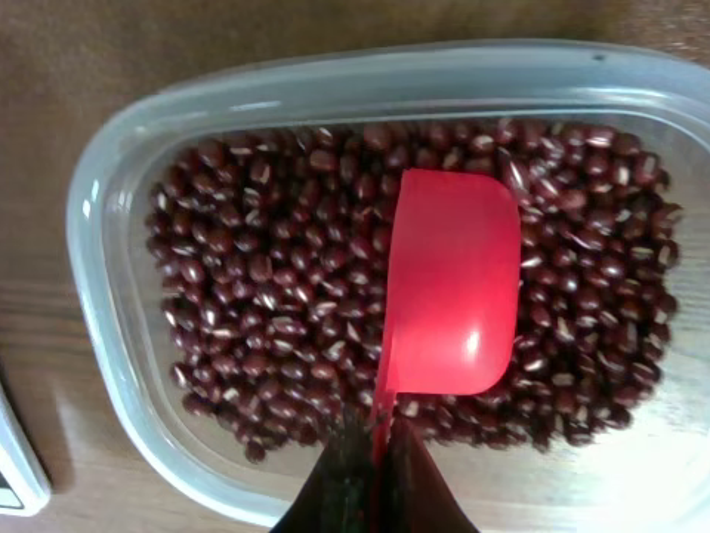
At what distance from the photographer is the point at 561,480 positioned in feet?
0.63

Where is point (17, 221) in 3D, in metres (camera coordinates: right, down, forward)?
(-0.151, -0.020, 0.222)

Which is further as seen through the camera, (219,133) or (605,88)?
(219,133)

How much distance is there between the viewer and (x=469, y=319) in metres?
0.10

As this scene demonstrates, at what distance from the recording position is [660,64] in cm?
7.7

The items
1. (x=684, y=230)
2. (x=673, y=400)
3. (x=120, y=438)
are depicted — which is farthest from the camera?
(x=120, y=438)

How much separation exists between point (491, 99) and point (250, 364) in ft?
0.31

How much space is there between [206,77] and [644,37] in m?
0.14

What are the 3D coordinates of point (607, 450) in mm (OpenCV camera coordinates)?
(99, 73, 182)

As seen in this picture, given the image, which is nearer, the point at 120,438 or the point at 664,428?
the point at 664,428

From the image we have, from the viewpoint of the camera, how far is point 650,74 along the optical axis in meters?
0.08

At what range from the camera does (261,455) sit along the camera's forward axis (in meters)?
0.14

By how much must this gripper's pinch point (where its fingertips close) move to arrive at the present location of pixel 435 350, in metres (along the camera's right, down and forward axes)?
(0.012, -0.017, 0.008)

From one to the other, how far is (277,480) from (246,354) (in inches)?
1.48

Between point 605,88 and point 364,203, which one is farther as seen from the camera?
point 364,203

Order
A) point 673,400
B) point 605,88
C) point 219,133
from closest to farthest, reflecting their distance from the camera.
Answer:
point 605,88 < point 219,133 < point 673,400

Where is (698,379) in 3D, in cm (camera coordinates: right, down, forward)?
(12.3, 4.1, 16.4)

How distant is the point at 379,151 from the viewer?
11.7cm

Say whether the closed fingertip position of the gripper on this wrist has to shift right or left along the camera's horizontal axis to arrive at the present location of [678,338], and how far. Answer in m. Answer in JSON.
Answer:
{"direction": "right", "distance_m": 0.108}

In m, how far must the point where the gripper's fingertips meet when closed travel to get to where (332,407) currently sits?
0.04

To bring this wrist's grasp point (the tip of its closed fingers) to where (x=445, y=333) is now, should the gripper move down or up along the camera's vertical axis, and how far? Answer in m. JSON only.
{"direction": "up", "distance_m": 0.020}

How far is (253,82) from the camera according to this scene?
0.324ft

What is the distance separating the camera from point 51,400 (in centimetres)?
25.6

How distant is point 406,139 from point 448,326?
0.05 metres

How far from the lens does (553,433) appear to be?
13.2 cm

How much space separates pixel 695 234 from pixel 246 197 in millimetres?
141

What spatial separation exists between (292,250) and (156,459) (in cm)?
7.1
